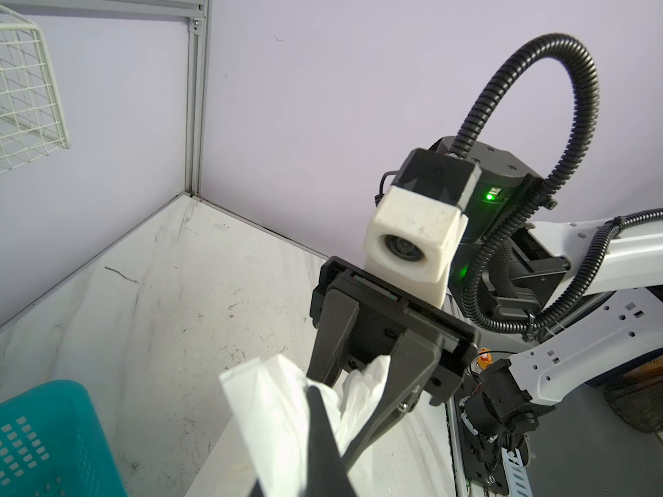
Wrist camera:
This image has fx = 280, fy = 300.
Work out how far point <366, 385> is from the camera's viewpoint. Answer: roughly 13.5 centimetres
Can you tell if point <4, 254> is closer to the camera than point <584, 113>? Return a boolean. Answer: false
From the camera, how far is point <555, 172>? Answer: roughly 17.1 centimetres
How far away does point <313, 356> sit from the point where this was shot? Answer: roughly 15.1 centimetres
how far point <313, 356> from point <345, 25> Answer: roughly 56.6 centimetres
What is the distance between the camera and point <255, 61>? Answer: roughly 56.4 centimetres
